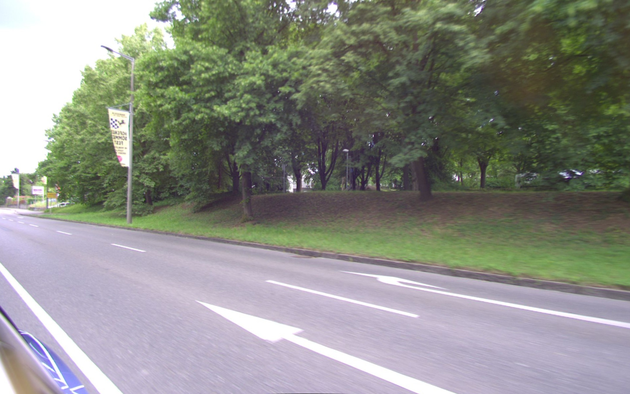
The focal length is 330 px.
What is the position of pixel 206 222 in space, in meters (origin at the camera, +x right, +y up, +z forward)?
(-6.40, -1.60, 20.23)

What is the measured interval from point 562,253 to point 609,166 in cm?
1853

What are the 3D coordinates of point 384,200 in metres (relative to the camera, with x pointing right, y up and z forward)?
(3.57, -0.21, 15.75)

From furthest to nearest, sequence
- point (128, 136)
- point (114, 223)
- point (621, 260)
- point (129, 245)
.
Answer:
point (114, 223), point (128, 136), point (129, 245), point (621, 260)

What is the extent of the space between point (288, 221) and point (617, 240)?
1191cm

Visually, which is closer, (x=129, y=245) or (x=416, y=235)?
(x=416, y=235)

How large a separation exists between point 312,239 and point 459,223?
526 centimetres

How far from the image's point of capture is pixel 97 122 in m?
25.9

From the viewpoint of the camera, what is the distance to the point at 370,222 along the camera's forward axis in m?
13.7

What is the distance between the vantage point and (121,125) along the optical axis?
22020 mm

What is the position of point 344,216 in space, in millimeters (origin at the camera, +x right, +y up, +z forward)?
(1593, -943, 15206)

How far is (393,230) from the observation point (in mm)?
12220

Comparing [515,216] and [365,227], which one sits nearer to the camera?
[515,216]

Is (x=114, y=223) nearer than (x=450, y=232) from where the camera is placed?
No

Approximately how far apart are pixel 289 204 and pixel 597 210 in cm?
1380

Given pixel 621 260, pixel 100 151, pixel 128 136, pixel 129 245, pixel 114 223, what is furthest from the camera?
pixel 100 151

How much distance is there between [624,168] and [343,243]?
64.5 feet

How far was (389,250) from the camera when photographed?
29.6 feet

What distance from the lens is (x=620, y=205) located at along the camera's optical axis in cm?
957

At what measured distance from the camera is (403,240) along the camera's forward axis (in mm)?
10953

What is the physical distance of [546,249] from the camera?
8495 mm

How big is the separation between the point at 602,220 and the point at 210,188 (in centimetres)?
2038

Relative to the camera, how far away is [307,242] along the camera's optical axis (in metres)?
11.2
